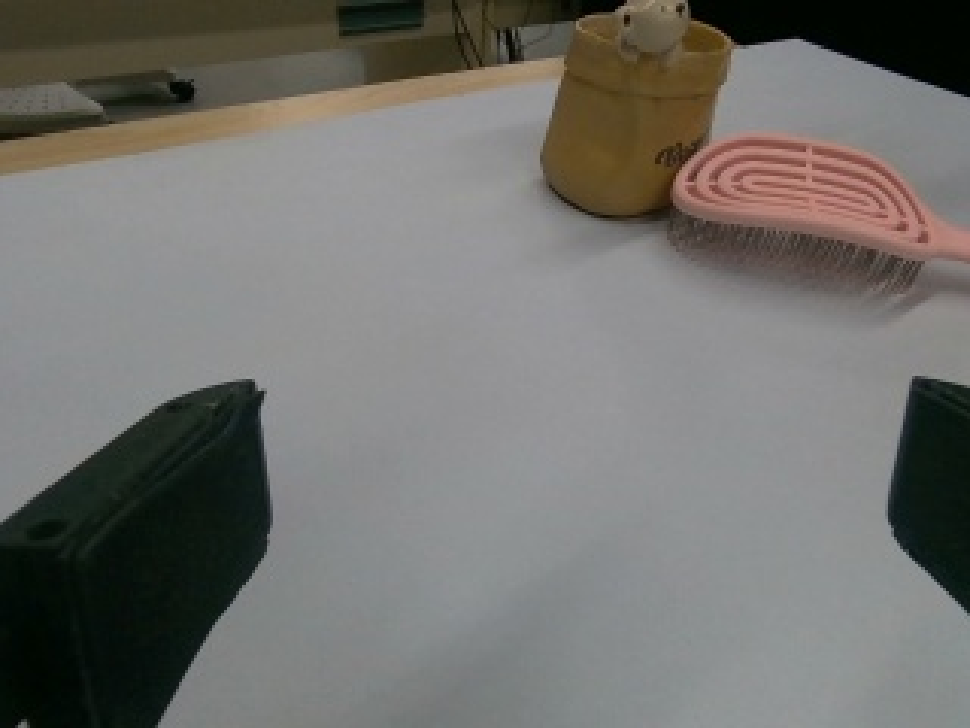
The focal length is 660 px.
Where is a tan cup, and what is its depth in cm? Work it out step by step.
Position in the image: (632, 116)
Opposite edges: (559, 95), (708, 134)
Apparent size = sqrt((708 - 559)^2 + (134 - 95)^2) = 154 px
Real size: about 7.4 cm
Depth = focal length * real size / apparent size = 660 * 7.4 / 154 = 31.7 cm
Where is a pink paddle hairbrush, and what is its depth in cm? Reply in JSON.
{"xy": [795, 207], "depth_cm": 28.4}
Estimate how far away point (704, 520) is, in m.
0.193
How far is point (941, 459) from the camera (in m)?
0.083
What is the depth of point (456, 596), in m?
0.168
